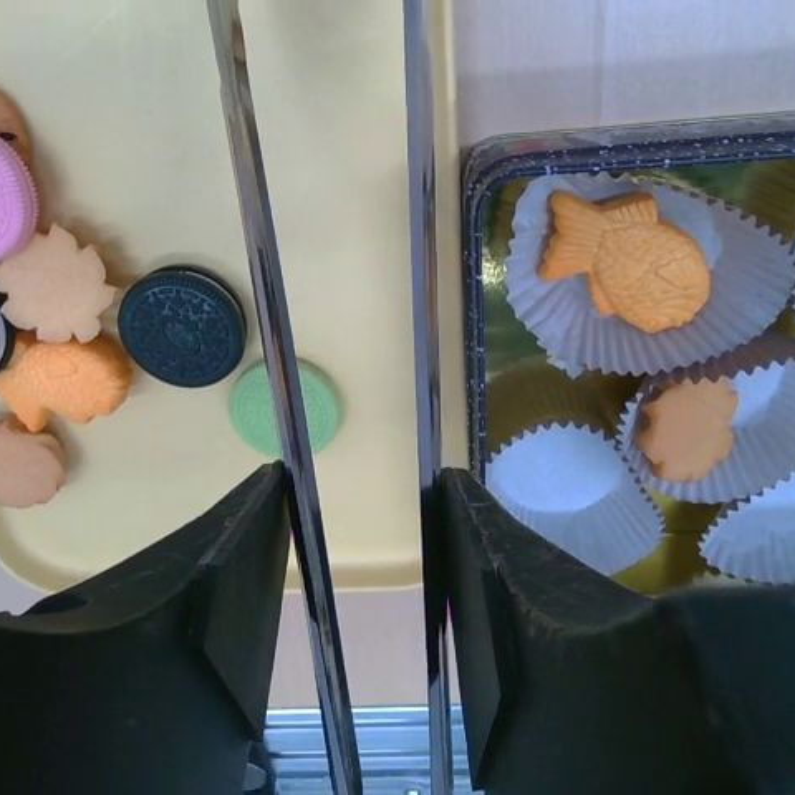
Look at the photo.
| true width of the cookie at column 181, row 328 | 0.047 m |
